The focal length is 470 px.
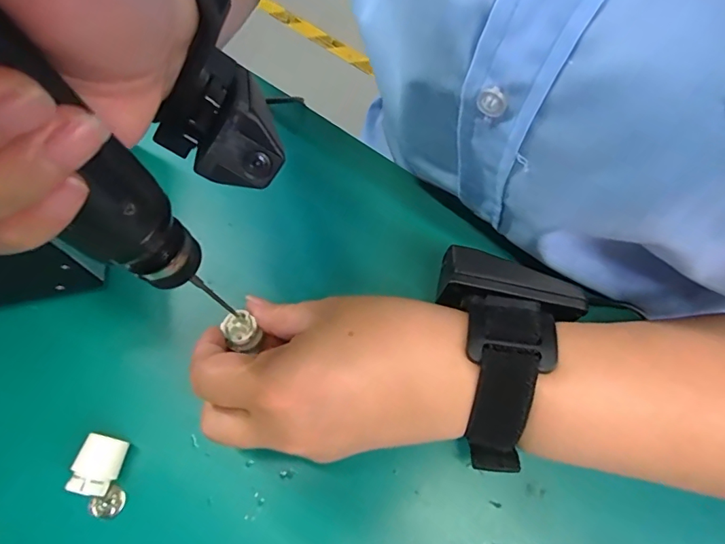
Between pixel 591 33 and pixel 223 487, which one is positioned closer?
pixel 591 33

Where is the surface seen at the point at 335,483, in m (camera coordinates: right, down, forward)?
(-0.014, 0.107, 0.236)

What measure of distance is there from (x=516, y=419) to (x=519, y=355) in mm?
27

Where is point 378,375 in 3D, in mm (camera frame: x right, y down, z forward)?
(7, 41, 186)

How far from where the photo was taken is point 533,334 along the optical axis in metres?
0.19

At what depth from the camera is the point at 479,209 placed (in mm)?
256

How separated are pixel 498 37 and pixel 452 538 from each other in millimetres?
217

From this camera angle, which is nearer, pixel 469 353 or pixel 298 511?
pixel 469 353

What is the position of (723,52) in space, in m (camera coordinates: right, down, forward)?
(0.093, -0.056, 0.120)

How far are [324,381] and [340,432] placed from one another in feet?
0.08

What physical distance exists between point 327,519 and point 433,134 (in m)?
0.20

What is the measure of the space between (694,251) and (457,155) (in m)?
0.10

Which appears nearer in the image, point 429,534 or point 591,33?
point 591,33

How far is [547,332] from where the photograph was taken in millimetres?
189

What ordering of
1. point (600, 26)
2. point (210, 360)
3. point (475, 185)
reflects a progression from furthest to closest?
point (475, 185)
point (210, 360)
point (600, 26)

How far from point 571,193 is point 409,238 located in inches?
5.34

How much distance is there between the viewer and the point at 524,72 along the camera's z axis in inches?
6.20

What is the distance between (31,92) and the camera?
0.301 feet

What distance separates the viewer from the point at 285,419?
188mm

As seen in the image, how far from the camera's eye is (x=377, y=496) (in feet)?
0.77

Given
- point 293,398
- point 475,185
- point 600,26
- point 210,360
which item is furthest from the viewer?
point 475,185

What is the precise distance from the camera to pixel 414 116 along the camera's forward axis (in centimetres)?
22.7

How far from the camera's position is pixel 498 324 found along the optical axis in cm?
19.2
